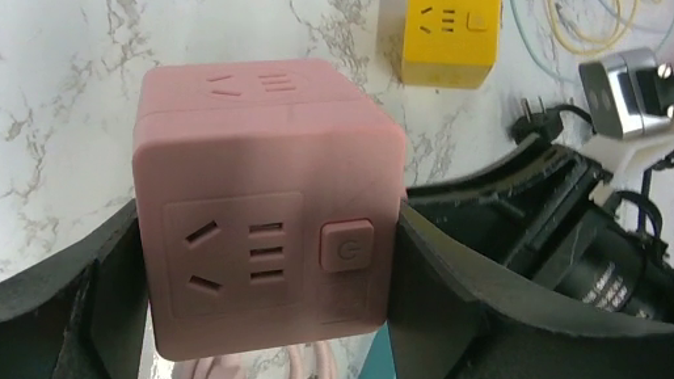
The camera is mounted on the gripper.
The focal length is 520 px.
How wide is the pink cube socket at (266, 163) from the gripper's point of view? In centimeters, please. 5.7 centimeters
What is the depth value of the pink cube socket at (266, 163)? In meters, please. 0.106 meters
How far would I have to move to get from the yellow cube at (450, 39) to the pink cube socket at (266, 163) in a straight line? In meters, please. 0.267 meters
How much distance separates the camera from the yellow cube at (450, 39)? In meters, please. 0.335 meters
